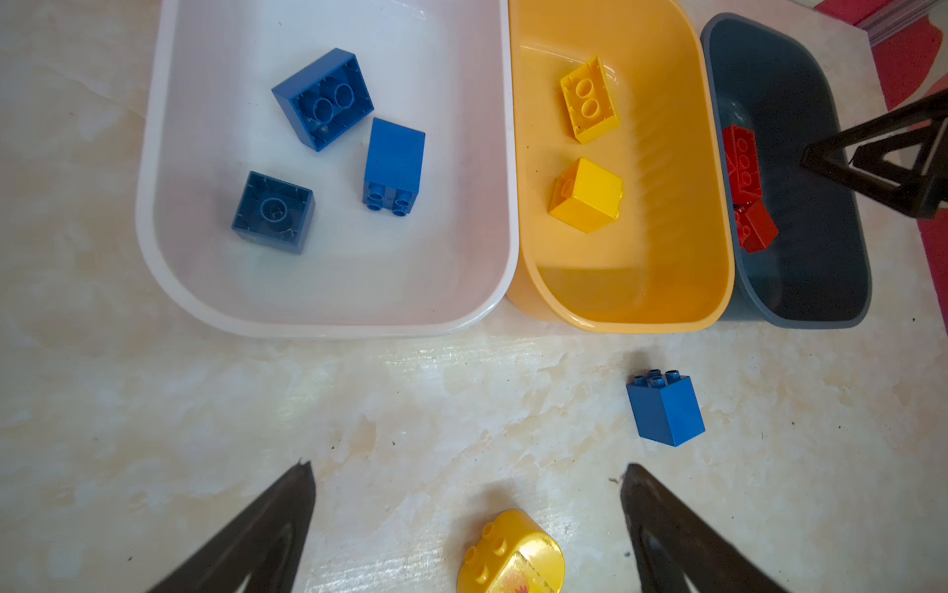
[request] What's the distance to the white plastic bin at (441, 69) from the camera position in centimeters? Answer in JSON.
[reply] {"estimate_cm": 25.1}
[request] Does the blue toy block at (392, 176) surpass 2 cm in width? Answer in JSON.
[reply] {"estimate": true}
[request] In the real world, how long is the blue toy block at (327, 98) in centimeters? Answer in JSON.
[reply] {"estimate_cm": 5.1}
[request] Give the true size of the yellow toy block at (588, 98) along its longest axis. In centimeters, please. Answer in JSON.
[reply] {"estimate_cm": 5.4}
